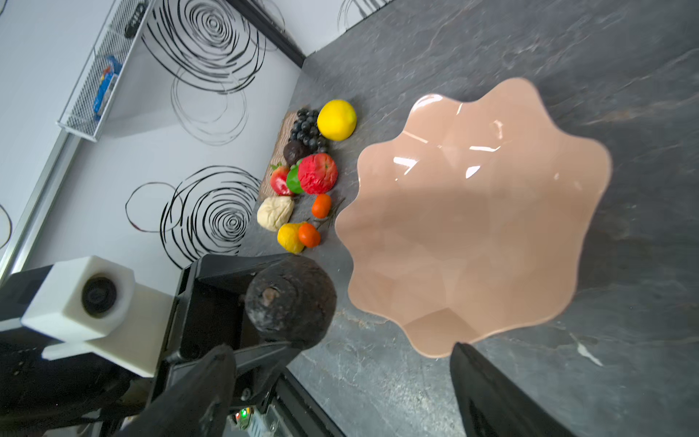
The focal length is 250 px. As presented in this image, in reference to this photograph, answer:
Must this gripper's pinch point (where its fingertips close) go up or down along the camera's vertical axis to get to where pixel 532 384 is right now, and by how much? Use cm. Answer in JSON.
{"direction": "down", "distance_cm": 8.0}

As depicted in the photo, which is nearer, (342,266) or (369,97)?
(342,266)

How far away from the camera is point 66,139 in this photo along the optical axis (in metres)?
0.487

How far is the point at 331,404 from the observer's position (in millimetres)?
332

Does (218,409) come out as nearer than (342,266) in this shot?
Yes

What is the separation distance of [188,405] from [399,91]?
0.458 meters

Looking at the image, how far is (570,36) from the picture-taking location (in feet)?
0.851

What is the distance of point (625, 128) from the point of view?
20.8cm

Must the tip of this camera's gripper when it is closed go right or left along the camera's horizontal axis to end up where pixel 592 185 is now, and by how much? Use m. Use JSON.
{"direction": "right", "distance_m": 0.171}

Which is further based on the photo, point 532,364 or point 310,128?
point 310,128

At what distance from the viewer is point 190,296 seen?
0.590 ft

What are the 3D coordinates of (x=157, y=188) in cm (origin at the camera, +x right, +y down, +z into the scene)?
(-46.1, -6.7, 61.4)

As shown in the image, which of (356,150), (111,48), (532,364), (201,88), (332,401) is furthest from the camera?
(201,88)

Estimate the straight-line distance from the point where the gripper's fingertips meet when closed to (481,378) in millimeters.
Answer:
48

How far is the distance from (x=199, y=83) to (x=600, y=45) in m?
0.776

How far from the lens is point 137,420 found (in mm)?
61

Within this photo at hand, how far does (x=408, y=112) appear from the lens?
39.2 cm

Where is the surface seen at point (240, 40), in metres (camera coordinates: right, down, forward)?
(-0.290, -0.478, 0.708)

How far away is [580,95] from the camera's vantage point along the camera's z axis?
23.8 centimetres

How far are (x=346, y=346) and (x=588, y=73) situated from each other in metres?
0.396

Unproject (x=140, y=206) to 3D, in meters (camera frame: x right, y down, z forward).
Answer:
(-0.488, -0.023, 0.596)

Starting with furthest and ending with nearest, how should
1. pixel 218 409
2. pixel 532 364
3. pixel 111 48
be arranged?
pixel 111 48 → pixel 532 364 → pixel 218 409

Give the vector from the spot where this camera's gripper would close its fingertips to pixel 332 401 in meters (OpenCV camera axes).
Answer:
(-0.011, 0.184, 0.238)

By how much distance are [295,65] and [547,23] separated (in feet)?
2.354

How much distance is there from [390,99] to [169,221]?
1.992ft

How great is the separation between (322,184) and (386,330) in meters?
0.248

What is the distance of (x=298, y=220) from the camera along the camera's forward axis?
1.723 feet
